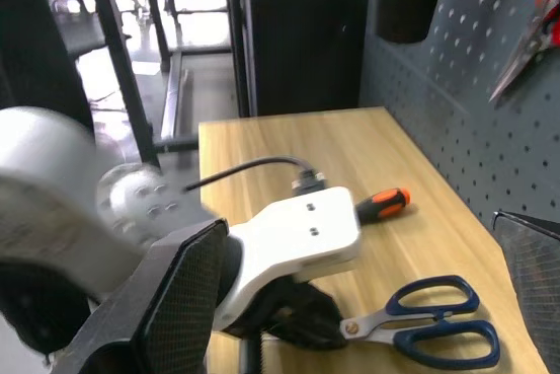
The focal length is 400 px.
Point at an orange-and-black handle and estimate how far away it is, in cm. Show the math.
Position in the image: (386, 204)
Opposite edges: (378, 193), (388, 216)
Size in the image = sqrt((388 - 378)^2 + (216 - 193)^2) = 25 px
Physical size ≈ 2.7 cm
Depth = focal length * physical size / size in the image = 400 * 2.7 / 25 = 43.2 cm
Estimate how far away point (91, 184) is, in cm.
18.1
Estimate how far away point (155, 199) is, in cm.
19.9
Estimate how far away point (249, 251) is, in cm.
21.9
